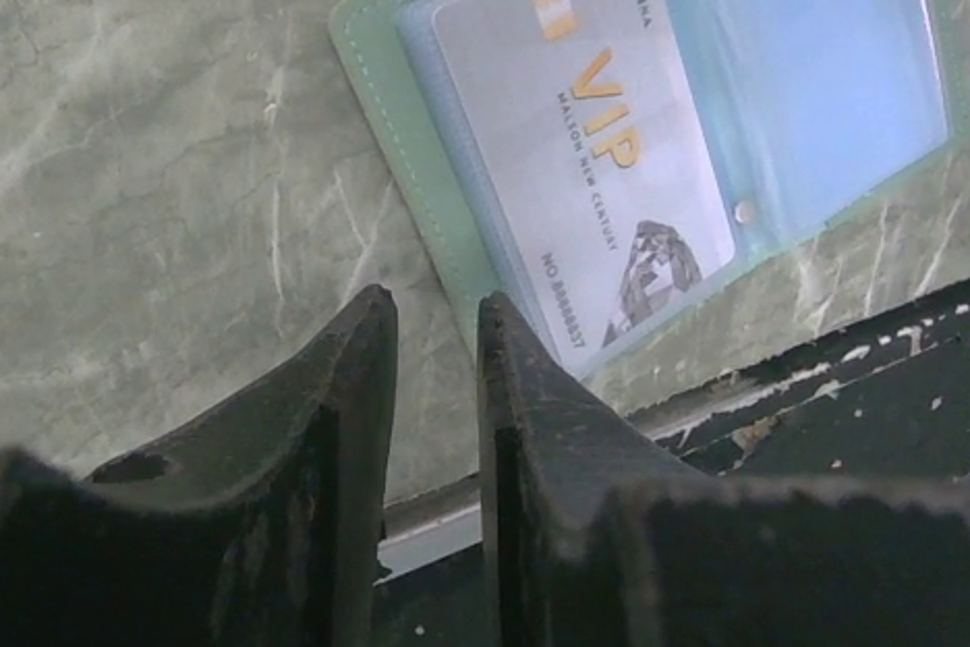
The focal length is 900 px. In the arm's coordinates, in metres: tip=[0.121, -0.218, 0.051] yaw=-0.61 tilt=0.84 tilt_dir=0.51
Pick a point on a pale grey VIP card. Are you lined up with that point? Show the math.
Pale grey VIP card: at (556, 38)
Where the gripper would land if lowered straight down: (350, 251)
Error right in the image ≈ 0.041 m
Error up in the image ≈ 0.044 m
Image right, in the arm's axes = (cos(yaw), sin(yaw)) = (cos(-0.61), sin(-0.61)) = (0.820, -0.573)
Image up, in the arm's axes = (-sin(yaw), cos(yaw)) = (0.573, 0.820)
Move = error right × image right + error up × image up = 0.041 × (0.820, -0.573) + 0.044 × (0.573, 0.820) = (0.059, 0.013) m
Target = tip + move = (0.121, -0.218) + (0.059, 0.013) = (0.180, -0.205) m
Distance to move = √(0.059² + 0.013²) = 0.060 m
Lined up (within 0.02 m)? 0.060 ≥ 0.02, so no
